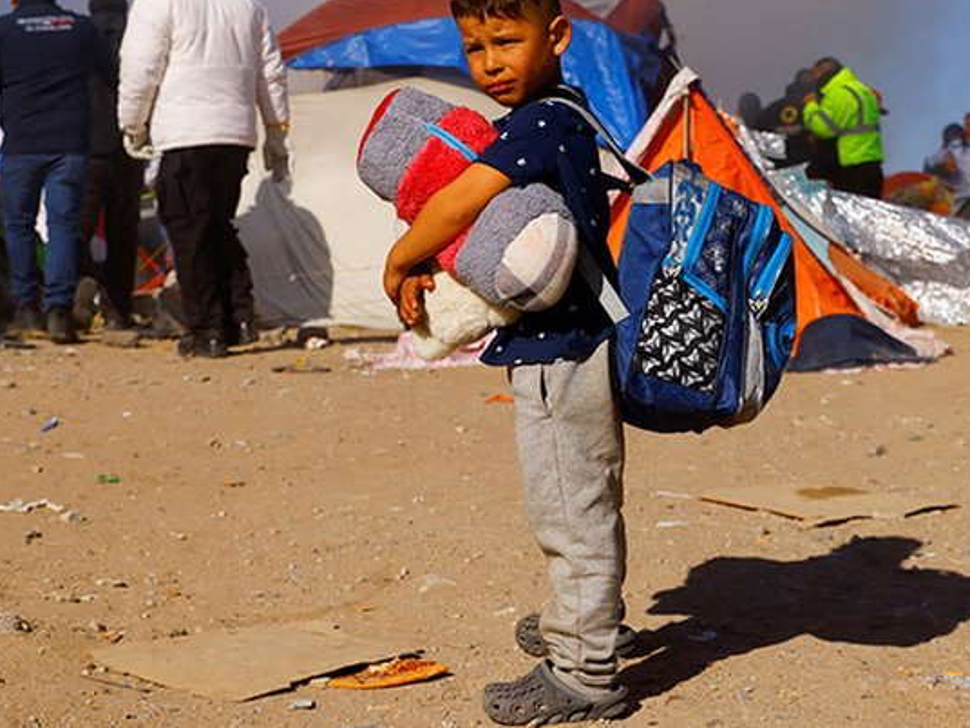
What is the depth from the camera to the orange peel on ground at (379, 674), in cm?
346.5
